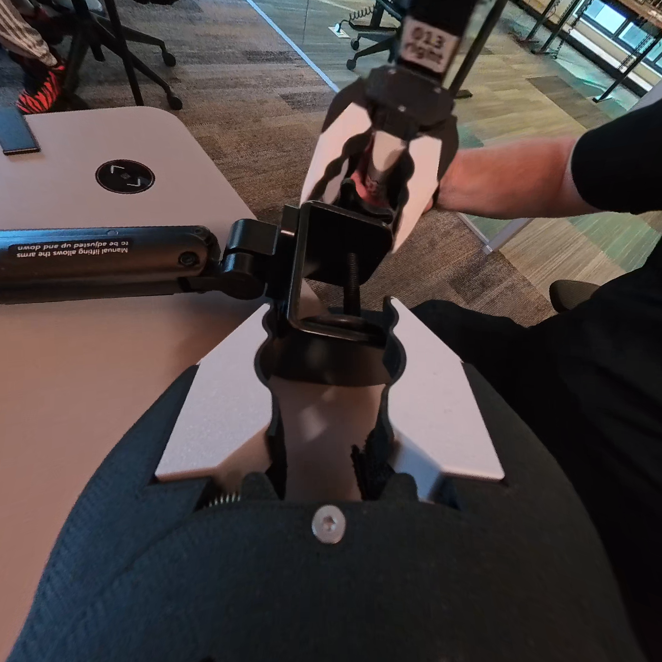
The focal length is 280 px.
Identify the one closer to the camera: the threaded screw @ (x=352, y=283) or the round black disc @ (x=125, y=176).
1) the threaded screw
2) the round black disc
1)
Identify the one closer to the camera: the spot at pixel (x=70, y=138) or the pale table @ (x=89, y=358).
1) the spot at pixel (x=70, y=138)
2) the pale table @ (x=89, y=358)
2)
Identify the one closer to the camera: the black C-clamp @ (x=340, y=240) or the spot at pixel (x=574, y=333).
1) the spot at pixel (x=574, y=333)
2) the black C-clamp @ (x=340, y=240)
2)
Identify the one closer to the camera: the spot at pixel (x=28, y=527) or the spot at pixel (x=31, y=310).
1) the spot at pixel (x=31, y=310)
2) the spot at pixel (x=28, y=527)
2)
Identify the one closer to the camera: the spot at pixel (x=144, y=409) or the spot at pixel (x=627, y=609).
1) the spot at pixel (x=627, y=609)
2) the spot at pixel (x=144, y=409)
2)
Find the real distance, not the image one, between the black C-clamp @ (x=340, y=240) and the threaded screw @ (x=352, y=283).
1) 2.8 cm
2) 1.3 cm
1)
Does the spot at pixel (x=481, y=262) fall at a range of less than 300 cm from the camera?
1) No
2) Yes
2)
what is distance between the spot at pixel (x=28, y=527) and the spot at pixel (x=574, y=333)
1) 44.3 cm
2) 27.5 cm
1)
